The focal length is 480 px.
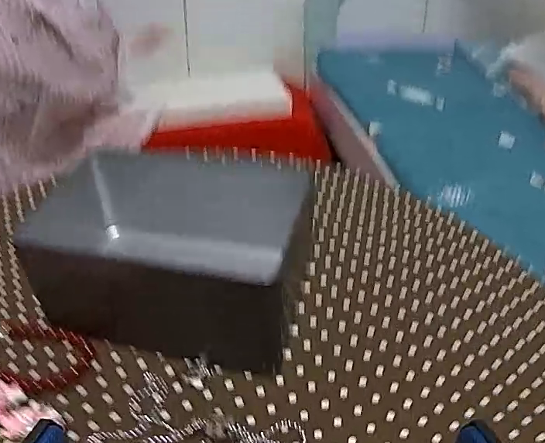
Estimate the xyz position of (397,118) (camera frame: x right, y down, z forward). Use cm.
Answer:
(30.1, -25.4, 111.7)

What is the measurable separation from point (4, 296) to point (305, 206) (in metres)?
0.205

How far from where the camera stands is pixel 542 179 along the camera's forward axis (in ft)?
3.042

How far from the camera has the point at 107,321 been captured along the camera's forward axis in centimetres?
23.7

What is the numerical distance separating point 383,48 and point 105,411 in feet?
5.064

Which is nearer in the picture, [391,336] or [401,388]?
[401,388]

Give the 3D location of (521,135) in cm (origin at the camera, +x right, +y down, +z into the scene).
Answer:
(62.8, -23.8, 108.9)

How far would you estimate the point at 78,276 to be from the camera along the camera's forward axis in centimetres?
21.9

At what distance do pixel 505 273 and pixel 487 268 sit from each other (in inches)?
0.50

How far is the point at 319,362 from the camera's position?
24.0 cm

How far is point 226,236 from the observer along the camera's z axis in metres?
0.306

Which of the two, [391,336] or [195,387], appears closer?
[195,387]

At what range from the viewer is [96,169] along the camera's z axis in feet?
0.949

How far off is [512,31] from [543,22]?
0.153 metres

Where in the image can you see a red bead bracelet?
(49, 364)

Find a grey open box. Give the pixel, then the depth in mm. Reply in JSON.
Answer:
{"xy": [176, 267], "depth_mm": 200}

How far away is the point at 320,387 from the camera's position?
22.5 centimetres

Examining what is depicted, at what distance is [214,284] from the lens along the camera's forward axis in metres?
0.200

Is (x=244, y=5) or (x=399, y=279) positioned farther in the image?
(x=244, y=5)
